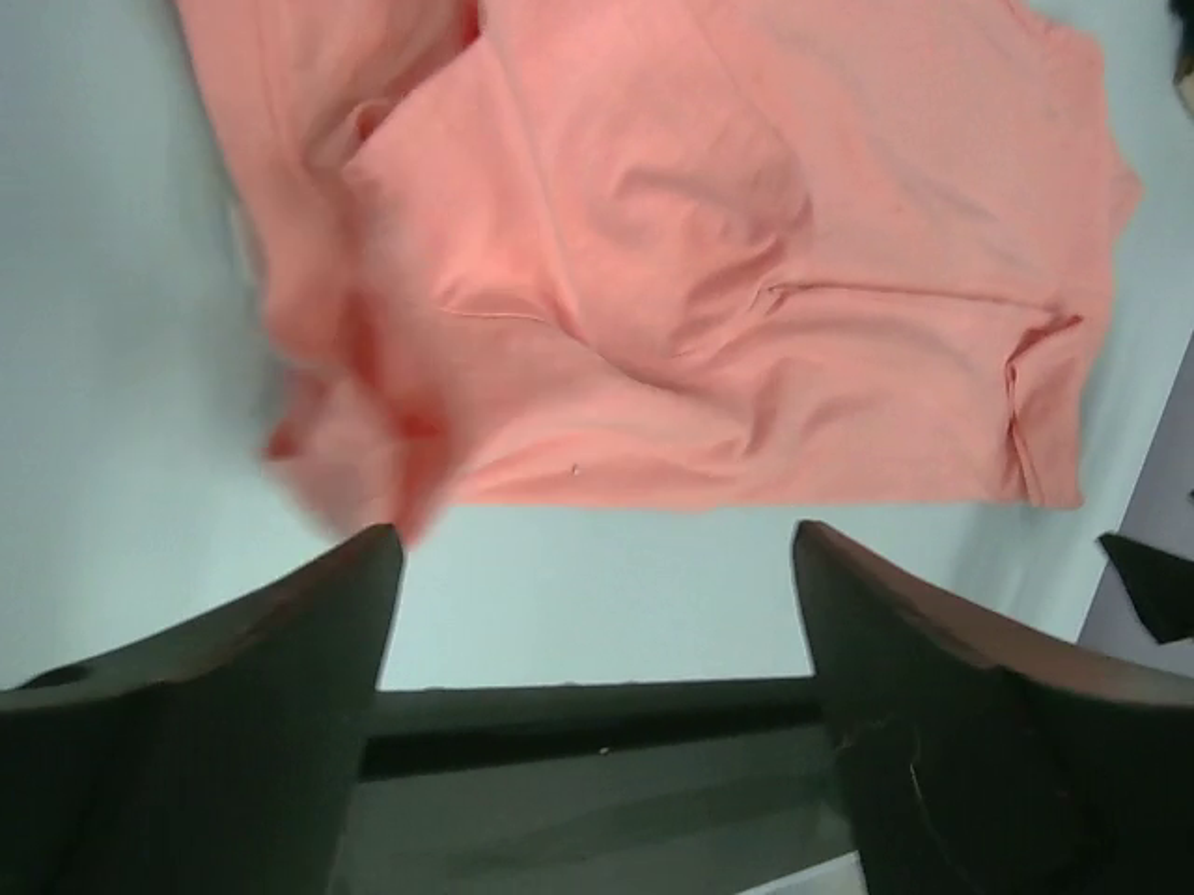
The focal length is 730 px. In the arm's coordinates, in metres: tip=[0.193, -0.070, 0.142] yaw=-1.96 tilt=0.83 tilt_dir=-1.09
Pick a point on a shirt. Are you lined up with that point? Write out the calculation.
Shirt: pixel (708, 243)
Spot straight below the gripper: (389, 426)
Offset right in the image ≈ 0.147 m
Offset up in the image ≈ 0.059 m
Image right, in the arm's axes = (cos(yaw), sin(yaw)) = (cos(-1.96), sin(-1.96)) = (-0.379, -0.925)
Image up, in the arm's axes = (-sin(yaw), cos(yaw)) = (0.925, -0.379)
Move = offset right × image right + offset up × image up = 0.147 × (-0.379, -0.925) + 0.059 × (0.925, -0.379) = (-0.001, -0.158) m
Goal = tip + move = (0.193, -0.070) + (-0.001, -0.158) = (0.192, -0.228) m
Length of the move = √((-0.001)² + (-0.158)²) = 0.158 m
Lined up (within 0.02 m)? 0.158 ≥ 0.02, so no
